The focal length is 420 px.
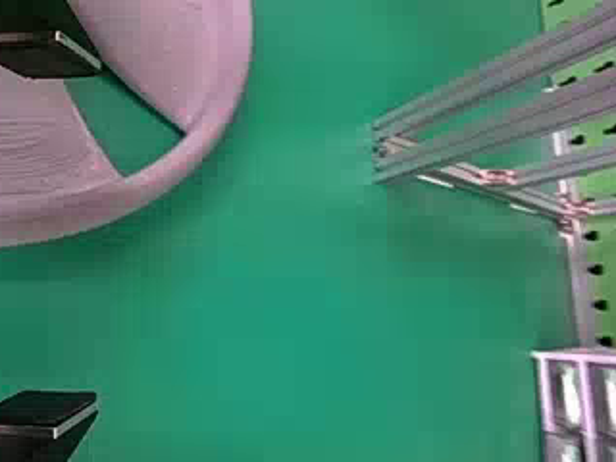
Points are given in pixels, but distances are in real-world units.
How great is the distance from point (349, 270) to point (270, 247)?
0.079m

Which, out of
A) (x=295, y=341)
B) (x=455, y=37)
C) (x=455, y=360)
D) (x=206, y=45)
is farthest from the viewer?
(x=455, y=37)

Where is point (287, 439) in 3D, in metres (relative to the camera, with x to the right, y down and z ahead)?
(-0.014, 0.146, 0.288)

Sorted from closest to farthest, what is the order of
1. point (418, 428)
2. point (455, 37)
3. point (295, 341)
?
point (295, 341), point (418, 428), point (455, 37)

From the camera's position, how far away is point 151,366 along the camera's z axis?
240 mm

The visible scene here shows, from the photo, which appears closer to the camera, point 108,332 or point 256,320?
point 108,332

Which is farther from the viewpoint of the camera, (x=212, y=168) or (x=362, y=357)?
(x=362, y=357)

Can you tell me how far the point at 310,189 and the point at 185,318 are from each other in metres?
0.143

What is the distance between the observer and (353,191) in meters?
0.367

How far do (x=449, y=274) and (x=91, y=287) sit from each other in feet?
1.106

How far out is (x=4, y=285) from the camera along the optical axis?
0.205 m

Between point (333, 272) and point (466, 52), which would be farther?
point (466, 52)

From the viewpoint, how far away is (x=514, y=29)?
2.109 ft

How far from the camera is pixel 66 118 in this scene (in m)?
0.225

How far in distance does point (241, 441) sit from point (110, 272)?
5.38 inches

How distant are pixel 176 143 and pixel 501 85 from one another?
0.769 feet

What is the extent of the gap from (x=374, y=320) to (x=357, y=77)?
0.743 feet

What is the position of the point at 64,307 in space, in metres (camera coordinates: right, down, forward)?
(-0.130, 0.041, 0.219)

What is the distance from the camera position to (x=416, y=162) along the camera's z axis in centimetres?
35.3

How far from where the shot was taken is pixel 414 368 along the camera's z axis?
378 millimetres

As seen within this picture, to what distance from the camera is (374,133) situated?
0.394 metres

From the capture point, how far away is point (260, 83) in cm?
32.7

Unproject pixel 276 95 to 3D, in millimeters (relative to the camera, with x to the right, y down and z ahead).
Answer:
(-26, -109, 333)
